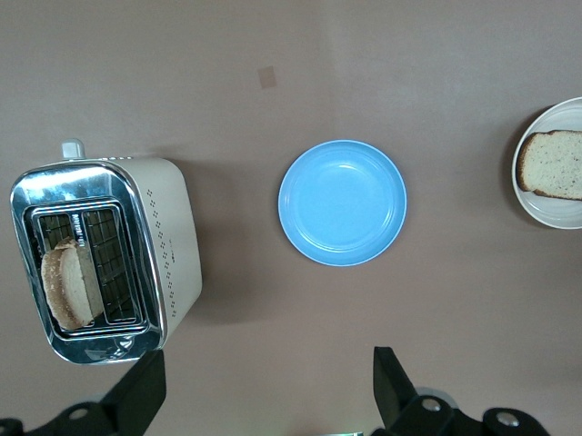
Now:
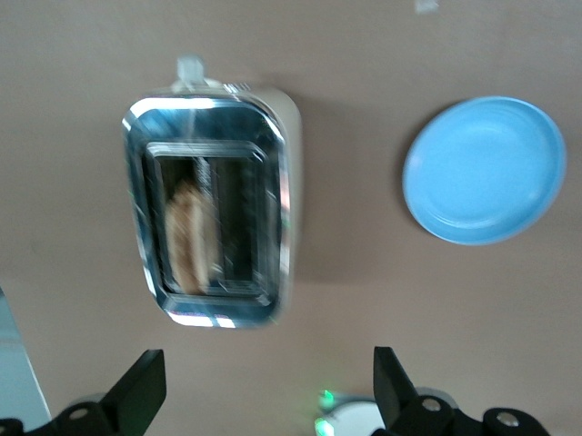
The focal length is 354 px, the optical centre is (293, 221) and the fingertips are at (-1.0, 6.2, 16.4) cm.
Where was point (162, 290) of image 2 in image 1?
[56, 334]
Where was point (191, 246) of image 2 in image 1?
[63, 284]
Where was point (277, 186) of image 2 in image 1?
[137, 227]
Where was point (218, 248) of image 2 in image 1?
[98, 287]
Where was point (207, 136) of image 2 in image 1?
[75, 196]
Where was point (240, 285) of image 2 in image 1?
[123, 318]
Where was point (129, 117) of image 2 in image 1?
[14, 189]
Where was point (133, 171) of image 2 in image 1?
[19, 231]
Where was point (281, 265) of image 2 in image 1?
[154, 294]
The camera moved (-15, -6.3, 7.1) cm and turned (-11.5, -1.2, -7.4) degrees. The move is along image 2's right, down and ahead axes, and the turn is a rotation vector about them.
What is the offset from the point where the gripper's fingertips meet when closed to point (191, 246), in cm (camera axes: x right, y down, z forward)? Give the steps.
Same point in image 1: (63, 284)
Lens distortion: small
Without the rotation = (63, 284) rotated by (11.5, 1.2, 7.4) degrees = (73, 183)
Shift in x = 73 − 191 = -118 px
Pixels from centre = 73 − 293 = -220 px
Depth = (focal length × move right − pixels from centre × move ahead) / shift = (354 × (-15) − (-220) × 7.1) / (-118) = (-5310 − (-1562)) / (-118) = -3748 / (-118) = 31.8 cm
Right of the camera = (x − centre x) × depth / focal length = (191 − 293) × 31.8 / 354 = -9.2 cm
Down from the camera = (y − centre y) × depth / focal length = (246 − 221) × 31.8 / 354 = 2.2 cm
Offset = (right, down, depth) − fingertips = (-9.2, 2.2, 31.8) − (-1.0, 6.2, 16.4) = (-8.2, -4.0, 15.4) cm
Between the fingers? no
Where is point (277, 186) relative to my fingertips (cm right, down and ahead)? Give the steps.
Same point in image 1: (137, 227)
Lens distortion: small
Without the rotation = (137, 227) rotated by (11.5, 1.2, 7.4) degrees = (148, 136)
Shift in x = 148 − 277 = -129 px
Pixels from centre = 148 − 293 = -145 px
Depth = (focal length × move right − pixels from centre × move ahead) / shift = (354 × (-15) − (-145) × 7.1) / (-129) = (-5310 − (-1029.5)) / (-129) = -4280.5 / (-129) = 33.2 cm
Right of the camera = (x − centre x) × depth / focal length = (277 − 293) × 33.2 / 354 = -1.5 cm
Down from the camera = (y − centre y) × depth / focal length = (186 − 221) × 33.2 / 354 = -3.3 cm
Offset = (right, down, depth) − fingertips = (-1.5, -3.3, 33.2) − (-1.0, 6.2, 16.4) = (-0.5, -9.5, 16.8) cm
Between the fingers? no
